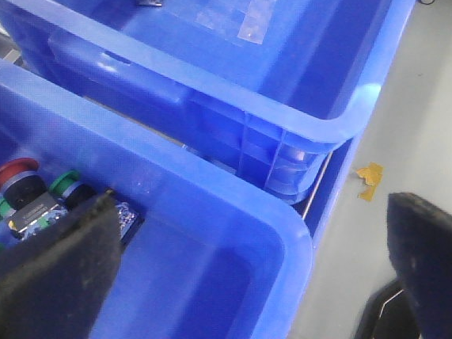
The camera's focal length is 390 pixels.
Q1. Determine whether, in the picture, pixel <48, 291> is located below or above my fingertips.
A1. Below.

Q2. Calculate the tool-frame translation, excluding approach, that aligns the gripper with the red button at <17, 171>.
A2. Left 17.6 centimetres / down 6.1 centimetres.

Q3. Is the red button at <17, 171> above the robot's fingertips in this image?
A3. Yes.

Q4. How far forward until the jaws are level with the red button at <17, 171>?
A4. 17.7 centimetres.

